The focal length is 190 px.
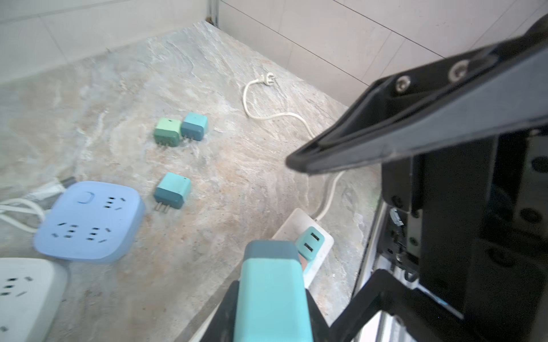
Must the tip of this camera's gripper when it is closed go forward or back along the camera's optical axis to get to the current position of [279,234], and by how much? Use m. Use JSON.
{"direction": "forward", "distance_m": 0.200}

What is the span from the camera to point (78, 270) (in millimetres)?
246

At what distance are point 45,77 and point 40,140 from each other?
0.169 metres

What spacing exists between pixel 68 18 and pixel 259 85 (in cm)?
42.6

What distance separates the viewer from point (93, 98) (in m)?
0.389

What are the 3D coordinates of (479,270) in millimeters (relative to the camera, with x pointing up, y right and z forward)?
(-38, 98, 87)

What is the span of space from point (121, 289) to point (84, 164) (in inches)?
8.17

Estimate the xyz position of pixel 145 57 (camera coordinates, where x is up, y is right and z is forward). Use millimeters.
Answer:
(298, -304, 487)

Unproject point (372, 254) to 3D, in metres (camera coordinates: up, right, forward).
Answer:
(-0.122, 0.194, 0.342)

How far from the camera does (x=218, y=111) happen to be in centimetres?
44.4

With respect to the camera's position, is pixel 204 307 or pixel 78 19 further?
pixel 78 19

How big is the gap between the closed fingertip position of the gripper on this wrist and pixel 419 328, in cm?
9.1

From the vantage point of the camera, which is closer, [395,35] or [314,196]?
[314,196]

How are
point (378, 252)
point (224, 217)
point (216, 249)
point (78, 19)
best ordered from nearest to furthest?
point (216, 249) < point (224, 217) < point (378, 252) < point (78, 19)

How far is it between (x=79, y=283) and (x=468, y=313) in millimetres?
369

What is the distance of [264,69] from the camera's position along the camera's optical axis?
22.52 inches

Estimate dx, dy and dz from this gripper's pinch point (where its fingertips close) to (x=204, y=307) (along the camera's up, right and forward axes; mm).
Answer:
(-105, -78, 160)

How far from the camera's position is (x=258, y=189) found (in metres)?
0.361

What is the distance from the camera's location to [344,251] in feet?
1.101

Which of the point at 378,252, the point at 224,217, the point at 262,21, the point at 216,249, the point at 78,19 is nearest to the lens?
the point at 216,249

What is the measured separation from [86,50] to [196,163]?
409mm

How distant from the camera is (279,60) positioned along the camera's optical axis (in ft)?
2.191

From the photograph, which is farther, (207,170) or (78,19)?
(78,19)

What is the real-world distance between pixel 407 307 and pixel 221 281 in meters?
0.227

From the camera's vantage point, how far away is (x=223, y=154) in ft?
1.264

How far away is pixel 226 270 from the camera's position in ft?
0.926

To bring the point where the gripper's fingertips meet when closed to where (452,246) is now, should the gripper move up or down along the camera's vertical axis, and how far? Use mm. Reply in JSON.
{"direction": "up", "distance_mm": 20}
